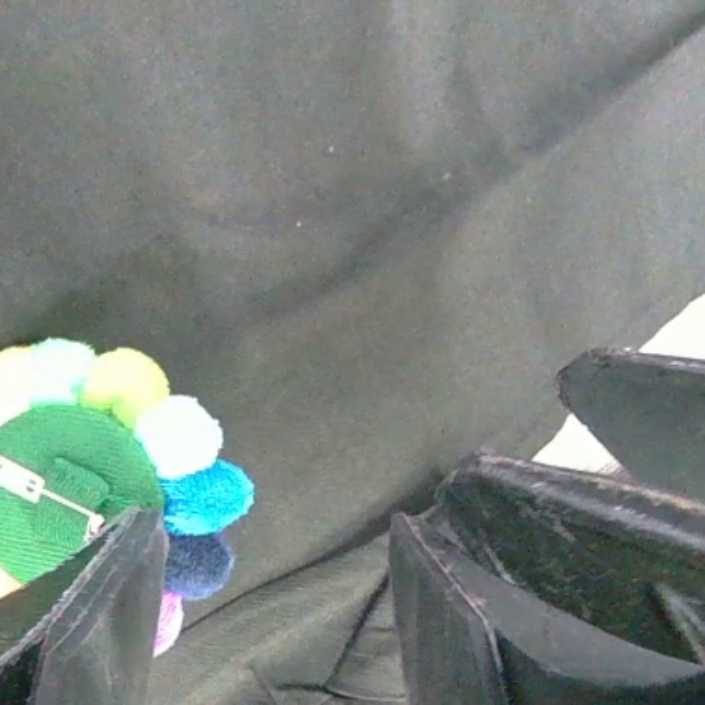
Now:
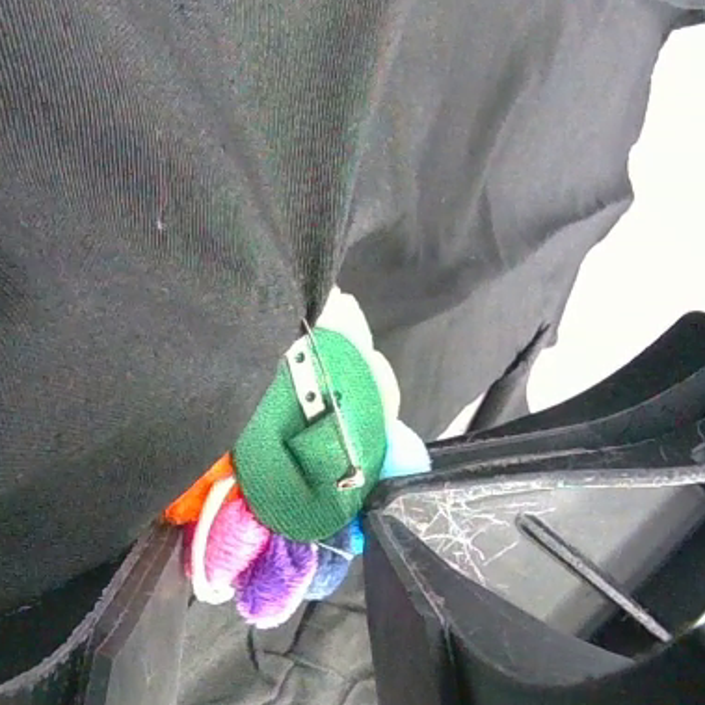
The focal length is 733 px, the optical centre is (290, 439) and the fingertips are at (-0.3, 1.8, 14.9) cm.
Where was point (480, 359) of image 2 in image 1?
[694, 226]
